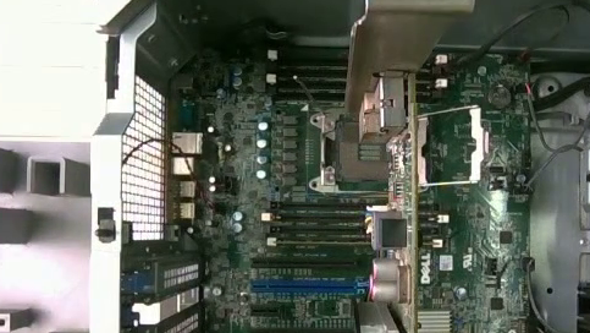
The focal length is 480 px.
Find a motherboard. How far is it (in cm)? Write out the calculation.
Location: (282, 189)
Edge pixels: (189, 232), (527, 227)
Apparent span = sqrt((527 - 189)^2 + (232 - 227)^2) = 338 px
True span: about 29.4 cm
Distance from the camera = focal length * true span / apparent span = 480 * 29.4 / 338 = 41.8 cm
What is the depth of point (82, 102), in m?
0.430
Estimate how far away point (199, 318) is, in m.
0.406
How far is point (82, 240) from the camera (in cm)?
42.4
